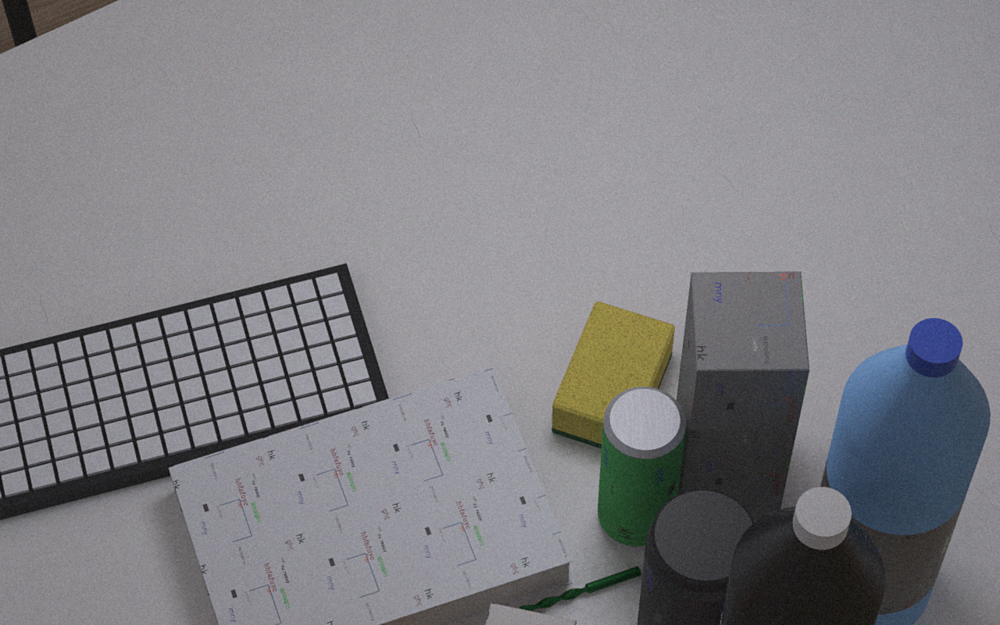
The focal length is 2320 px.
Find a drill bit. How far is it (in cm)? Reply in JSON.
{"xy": [587, 588], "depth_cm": 156.3}
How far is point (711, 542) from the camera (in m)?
1.423
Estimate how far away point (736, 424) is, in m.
1.480
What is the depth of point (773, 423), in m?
1.479
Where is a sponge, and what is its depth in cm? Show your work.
Position in the image: (608, 368)
Opposite edges: (585, 443), (639, 314)
Size in the image = sqrt((639 - 585)^2 + (443 - 314)^2) = 140 px
Actual size ≈ 10.0 cm
Depth = focal length * actual size / size in the image = 2320 * 10.0 / 140 = 165.7 cm
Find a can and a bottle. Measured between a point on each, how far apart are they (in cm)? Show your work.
Can: pixel (638, 462), depth ≈ 147.9 cm
Bottle: pixel (909, 457), depth ≈ 134.6 cm
Offset across the image ≈ 15.0 cm
Depth offset = 147.9 - 134.6 = 13.3 cm
Distance = sqrt(offset across the image^2 + depth offset^2) = sqrt(15.0^2 + 13.3^2) = 20.0 cm
